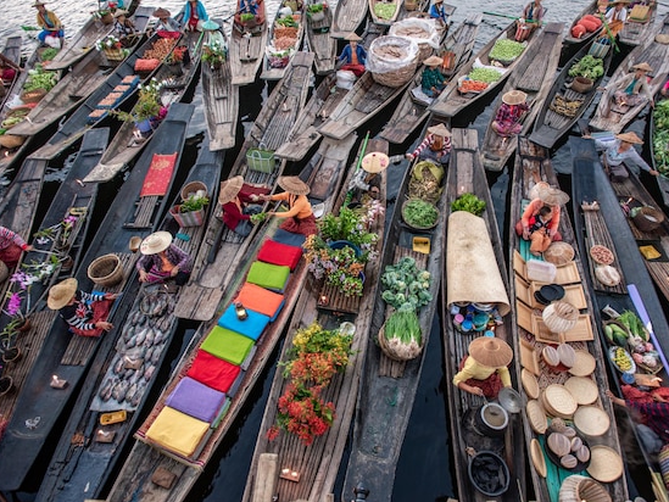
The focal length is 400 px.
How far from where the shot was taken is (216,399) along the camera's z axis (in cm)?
786

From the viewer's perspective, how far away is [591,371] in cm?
810

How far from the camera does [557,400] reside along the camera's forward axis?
25.3ft

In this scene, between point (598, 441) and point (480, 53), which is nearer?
point (598, 441)

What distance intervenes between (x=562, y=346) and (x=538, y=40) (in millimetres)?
14761

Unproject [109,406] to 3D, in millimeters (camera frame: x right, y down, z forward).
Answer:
(-4451, 3077, 8162)

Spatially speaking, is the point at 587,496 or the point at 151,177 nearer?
the point at 587,496

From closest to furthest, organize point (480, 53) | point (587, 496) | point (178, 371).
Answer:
point (587, 496), point (178, 371), point (480, 53)

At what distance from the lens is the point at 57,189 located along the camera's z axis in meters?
14.0

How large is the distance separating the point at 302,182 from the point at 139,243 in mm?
4724

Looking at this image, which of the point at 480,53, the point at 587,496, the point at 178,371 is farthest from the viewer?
the point at 480,53

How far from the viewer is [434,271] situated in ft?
32.9

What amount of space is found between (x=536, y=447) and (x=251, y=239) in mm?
7922

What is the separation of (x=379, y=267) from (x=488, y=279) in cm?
248

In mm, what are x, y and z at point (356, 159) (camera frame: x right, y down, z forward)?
(761, -3130, 13765)

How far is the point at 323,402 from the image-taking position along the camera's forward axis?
8.03 metres

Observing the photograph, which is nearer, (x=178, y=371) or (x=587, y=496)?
(x=587, y=496)

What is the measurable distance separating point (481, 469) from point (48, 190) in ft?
52.7

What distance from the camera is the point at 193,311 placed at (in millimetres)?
9279

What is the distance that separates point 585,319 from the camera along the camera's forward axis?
8832 millimetres

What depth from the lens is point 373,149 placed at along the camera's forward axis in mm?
12974

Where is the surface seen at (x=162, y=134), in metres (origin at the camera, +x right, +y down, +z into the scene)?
(-5.82, -3.95, 13.98)

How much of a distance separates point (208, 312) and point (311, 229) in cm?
339
